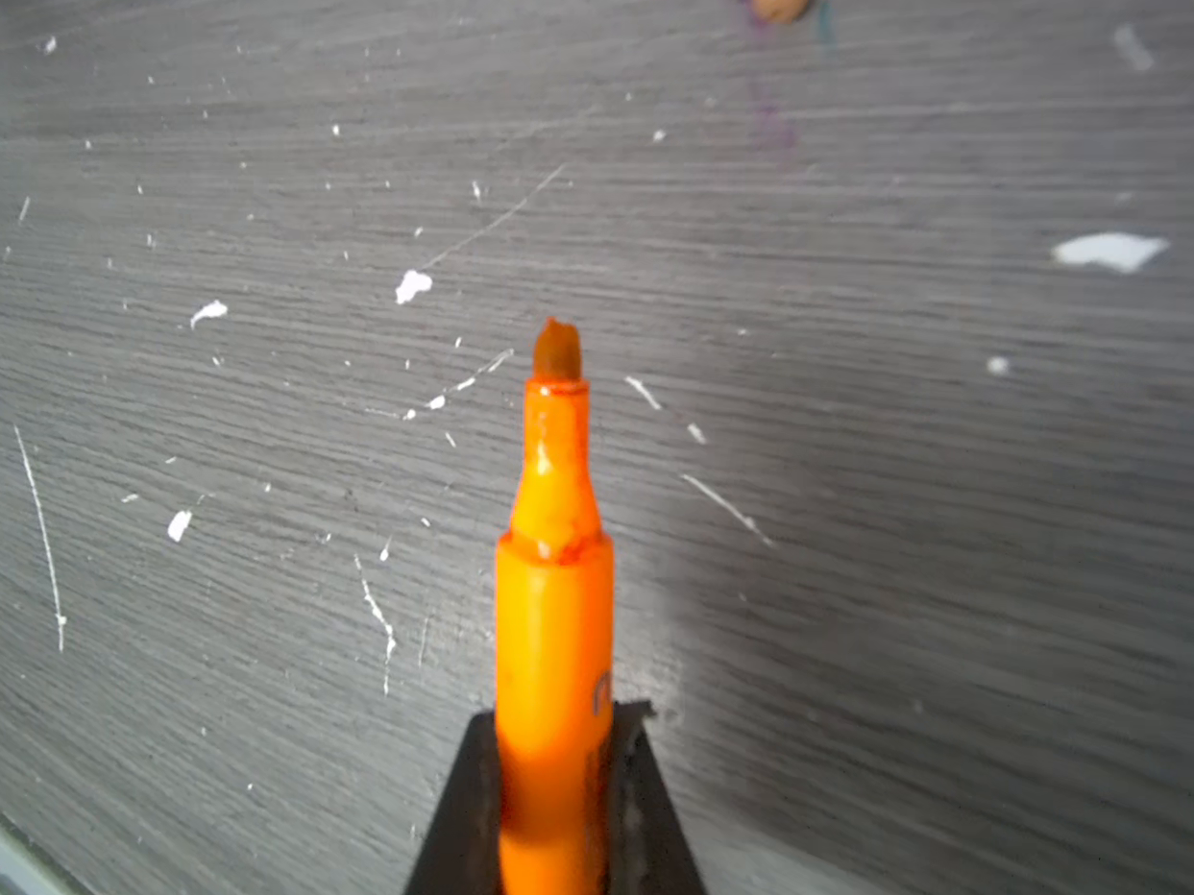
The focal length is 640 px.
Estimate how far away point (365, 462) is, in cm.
16.5
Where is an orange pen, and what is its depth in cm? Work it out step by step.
Pixel: (556, 575)
Opposite edges: (497, 632), (612, 632)
Apparent size = 612 - 497 = 115 px
Actual size ≈ 1.4 cm
Distance = focal length * actual size / apparent size = 640 * 1.4 / 115 = 7.8 cm
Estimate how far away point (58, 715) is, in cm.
21.8
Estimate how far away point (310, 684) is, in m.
0.169
